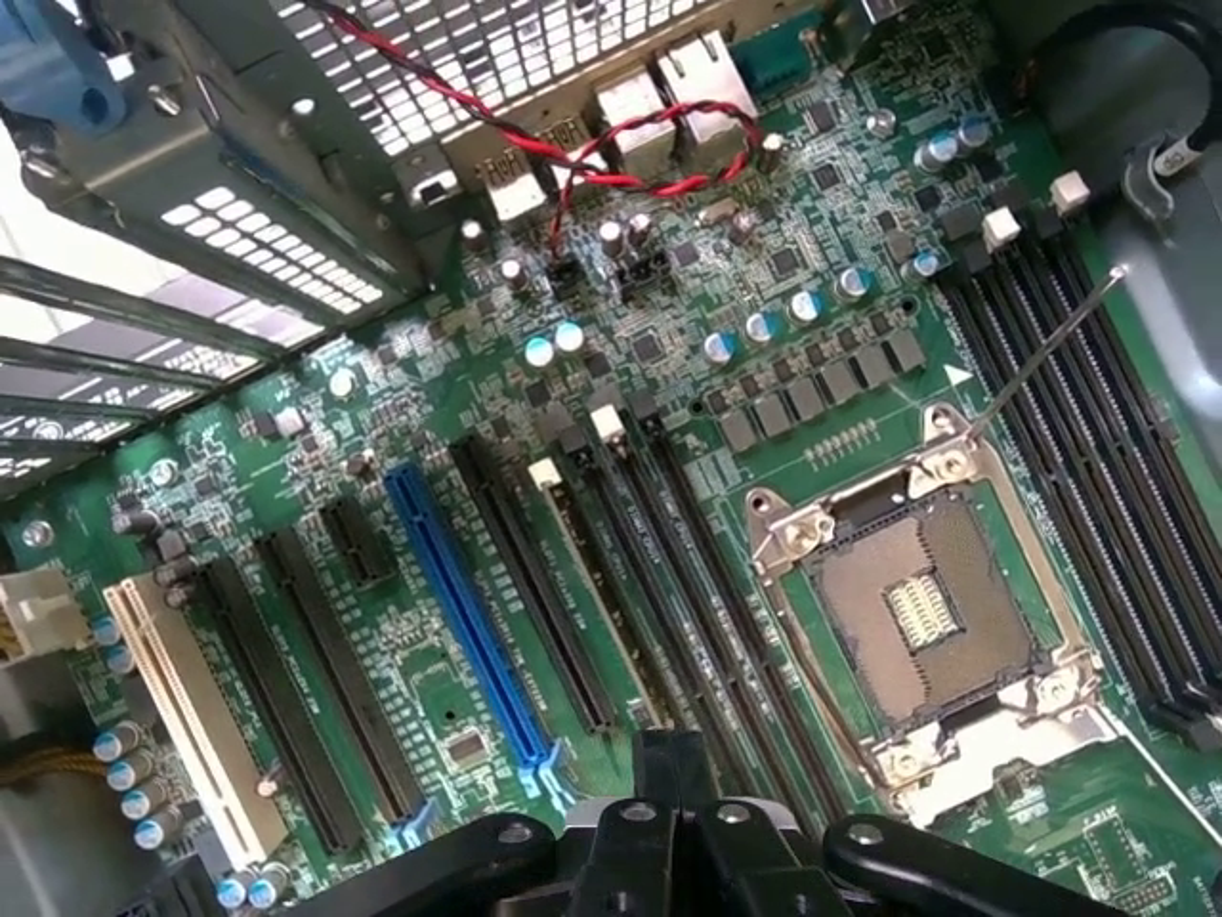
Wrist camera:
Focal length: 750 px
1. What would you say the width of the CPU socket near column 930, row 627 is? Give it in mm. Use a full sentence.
A grasp on the CPU socket near column 930, row 627 requires a jaw opening of about 78 mm.
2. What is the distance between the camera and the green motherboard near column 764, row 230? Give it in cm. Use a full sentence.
The camera is separated from the green motherboard near column 764, row 230 by 21.5 cm.
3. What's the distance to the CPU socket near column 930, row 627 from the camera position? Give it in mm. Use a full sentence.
The CPU socket near column 930, row 627 lies at roughly 214 mm from the camera.
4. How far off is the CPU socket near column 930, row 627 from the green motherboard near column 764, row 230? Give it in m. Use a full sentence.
The direct distance between the green motherboard near column 764, row 230 and the CPU socket near column 930, row 627 works out to 0.123 m.
